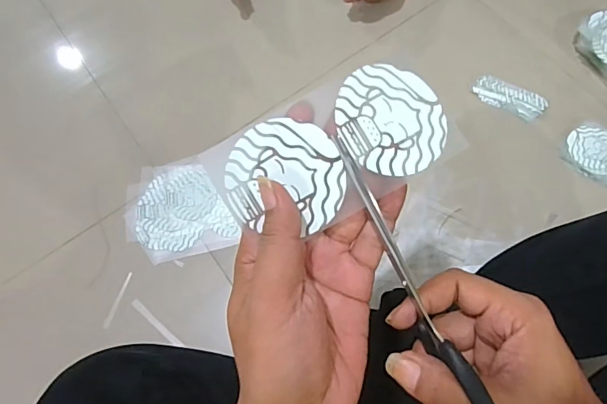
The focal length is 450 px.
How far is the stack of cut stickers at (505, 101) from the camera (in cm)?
70.4
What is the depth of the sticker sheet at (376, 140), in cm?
26.0
